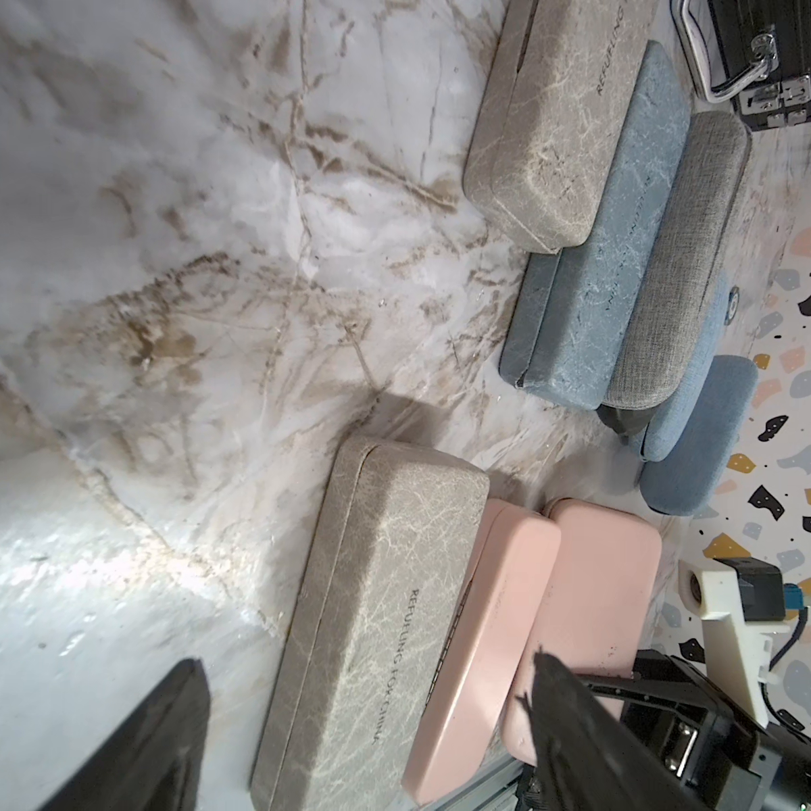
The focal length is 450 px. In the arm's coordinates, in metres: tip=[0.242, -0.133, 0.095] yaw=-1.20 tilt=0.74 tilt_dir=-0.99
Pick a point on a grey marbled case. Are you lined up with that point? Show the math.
Grey marbled case: at (382, 597)
Where the gripper would land if lowered vertically: (205, 519)
Offset right in the picture ≈ 0.050 m
Offset up in the picture ≈ -0.035 m
Picture right, in the arm's axes = (cos(yaw), sin(yaw)) = (cos(-1.20), sin(-1.20)) = (0.362, -0.932)
Picture up, in the arm's axes = (-sin(yaw), cos(yaw)) = (0.932, 0.362)
Move = offset right × picture right + offset up × picture up = 0.050 × (0.362, -0.932) + (-0.035) × (0.932, 0.362) = (-0.015, -0.059) m
Target = tip + move = (0.242, -0.133) + (-0.015, -0.059) = (0.227, -0.192) m
Length of the move = √((-0.015)² + (-0.059)²) = 0.061 m
Lined up (within 0.02 m)? 0.061 ≥ 0.02, so no
